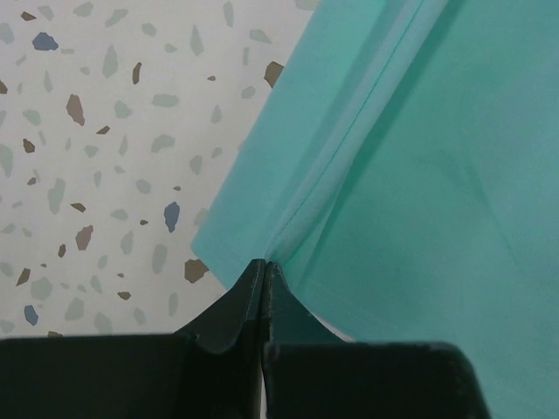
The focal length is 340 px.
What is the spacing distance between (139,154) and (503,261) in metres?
0.228

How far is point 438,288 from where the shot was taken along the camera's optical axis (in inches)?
7.45

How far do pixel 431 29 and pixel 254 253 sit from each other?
15.9cm

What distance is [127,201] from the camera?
0.230 metres

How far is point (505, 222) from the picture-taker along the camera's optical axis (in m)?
0.178

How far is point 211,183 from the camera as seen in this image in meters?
0.215

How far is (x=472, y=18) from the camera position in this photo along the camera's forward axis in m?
0.171

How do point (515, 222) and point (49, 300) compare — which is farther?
point (49, 300)

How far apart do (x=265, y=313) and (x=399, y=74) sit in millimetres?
151

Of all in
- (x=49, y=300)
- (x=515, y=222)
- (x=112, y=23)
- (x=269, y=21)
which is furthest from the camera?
(x=49, y=300)

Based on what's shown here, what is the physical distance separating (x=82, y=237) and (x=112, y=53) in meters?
0.129

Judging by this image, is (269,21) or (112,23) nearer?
(269,21)

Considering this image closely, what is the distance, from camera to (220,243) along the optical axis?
218 millimetres

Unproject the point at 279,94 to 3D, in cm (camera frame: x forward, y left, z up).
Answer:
(20.2, 0.3, 7.0)

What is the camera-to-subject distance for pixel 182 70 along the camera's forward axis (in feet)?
0.703

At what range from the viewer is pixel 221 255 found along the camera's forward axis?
0.218m

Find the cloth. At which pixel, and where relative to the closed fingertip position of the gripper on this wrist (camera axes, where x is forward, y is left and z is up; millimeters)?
(410,167), offset (37, -77, 49)

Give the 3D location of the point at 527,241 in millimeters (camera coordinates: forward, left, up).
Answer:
(176, -127, -15)
